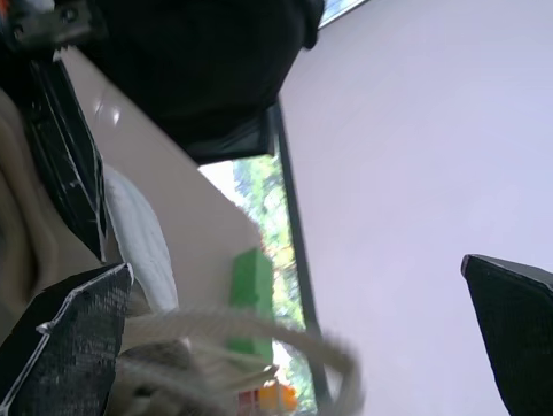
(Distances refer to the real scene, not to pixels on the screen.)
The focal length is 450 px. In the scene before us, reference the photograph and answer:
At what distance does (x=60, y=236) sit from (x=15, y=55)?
6.0 cm

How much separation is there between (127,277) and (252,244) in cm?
73.5

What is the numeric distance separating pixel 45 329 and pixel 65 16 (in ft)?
0.404

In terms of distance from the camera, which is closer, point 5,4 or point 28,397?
point 28,397

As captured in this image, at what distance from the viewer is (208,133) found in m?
0.835

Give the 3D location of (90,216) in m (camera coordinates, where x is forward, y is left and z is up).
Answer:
(0.142, 0.060, -0.003)

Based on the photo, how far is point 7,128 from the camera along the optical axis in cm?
13.5

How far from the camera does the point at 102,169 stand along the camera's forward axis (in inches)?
6.40

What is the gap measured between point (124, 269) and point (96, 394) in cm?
2.8

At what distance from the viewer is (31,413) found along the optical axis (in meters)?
0.059

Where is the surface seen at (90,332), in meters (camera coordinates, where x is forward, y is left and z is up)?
(0.080, 0.034, -0.023)

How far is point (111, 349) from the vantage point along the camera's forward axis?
0.090m

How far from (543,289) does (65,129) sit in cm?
13.8

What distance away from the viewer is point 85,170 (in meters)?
0.145

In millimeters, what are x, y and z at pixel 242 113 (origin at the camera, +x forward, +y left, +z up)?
(821, 63, 171)

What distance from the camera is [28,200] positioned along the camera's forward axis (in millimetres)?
135

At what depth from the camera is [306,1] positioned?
0.840 meters

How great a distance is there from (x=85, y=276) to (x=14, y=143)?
0.075 metres

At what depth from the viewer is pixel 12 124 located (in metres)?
0.137
